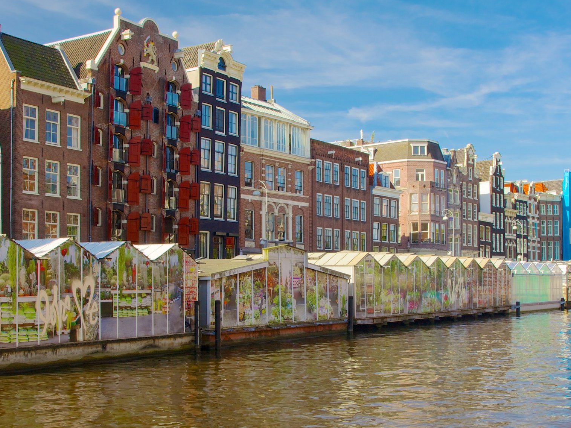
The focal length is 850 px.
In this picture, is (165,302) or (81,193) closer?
(165,302)

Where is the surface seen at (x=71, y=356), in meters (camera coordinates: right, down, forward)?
(-8.77, 5.86, 34.91)

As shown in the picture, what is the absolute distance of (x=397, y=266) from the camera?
59844 millimetres

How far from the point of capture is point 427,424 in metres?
23.8

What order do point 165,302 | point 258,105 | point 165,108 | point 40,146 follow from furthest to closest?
1. point 258,105
2. point 165,108
3. point 40,146
4. point 165,302

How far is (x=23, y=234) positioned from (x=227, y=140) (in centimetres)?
2324

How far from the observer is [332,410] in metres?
25.9

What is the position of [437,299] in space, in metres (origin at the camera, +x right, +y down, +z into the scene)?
(11.57, 6.49, 65.44)

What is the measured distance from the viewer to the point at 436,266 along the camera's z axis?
6522 cm

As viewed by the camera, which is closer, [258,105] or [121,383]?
[121,383]

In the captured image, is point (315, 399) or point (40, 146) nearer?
point (315, 399)

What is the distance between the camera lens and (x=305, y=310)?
50679 mm

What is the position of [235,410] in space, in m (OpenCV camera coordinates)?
(-1.51, 5.87, 25.61)

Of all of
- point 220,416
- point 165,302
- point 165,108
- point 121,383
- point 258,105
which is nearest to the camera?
point 220,416

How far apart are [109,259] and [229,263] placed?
11566mm

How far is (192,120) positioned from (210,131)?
11.7 feet

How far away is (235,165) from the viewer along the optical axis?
72.9 meters

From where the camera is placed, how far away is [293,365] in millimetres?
36476

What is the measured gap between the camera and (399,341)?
4914cm

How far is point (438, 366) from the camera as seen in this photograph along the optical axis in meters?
36.7

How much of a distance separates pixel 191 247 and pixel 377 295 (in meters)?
16.8

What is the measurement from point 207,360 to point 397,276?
2426 cm

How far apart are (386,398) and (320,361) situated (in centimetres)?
995
